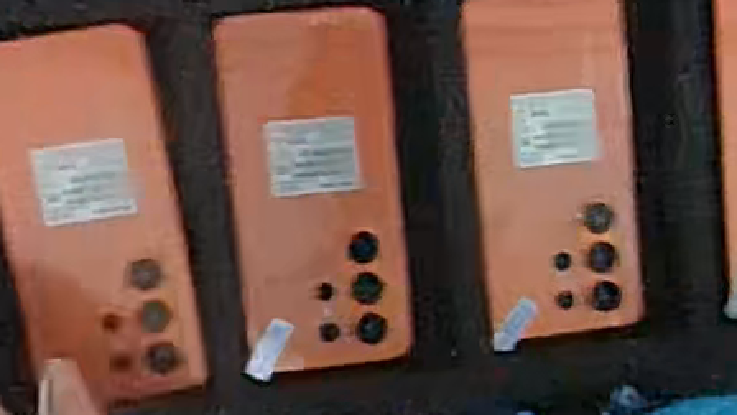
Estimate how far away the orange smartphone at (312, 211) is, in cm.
50.7
